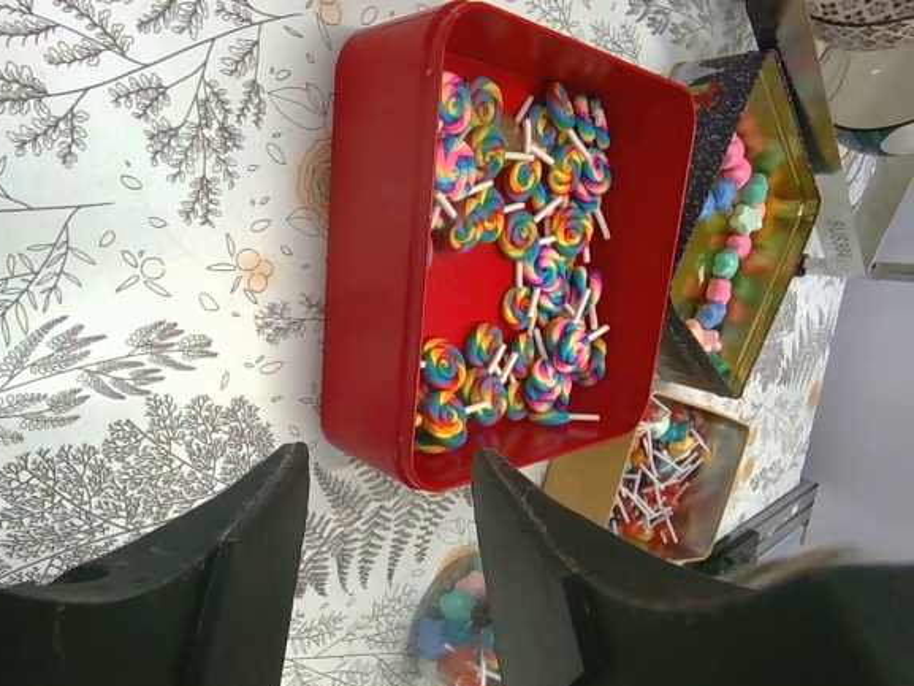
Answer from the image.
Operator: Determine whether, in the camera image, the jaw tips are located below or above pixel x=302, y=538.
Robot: above
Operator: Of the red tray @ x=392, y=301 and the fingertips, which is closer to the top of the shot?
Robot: the red tray @ x=392, y=301
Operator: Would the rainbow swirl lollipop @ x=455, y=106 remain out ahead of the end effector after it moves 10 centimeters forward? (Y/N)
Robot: Y
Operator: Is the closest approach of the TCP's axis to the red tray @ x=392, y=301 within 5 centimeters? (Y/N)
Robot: Y
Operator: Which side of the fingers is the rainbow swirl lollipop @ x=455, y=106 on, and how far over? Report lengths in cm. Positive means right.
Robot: 2.7
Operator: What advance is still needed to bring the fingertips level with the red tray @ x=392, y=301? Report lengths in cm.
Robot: 9.1
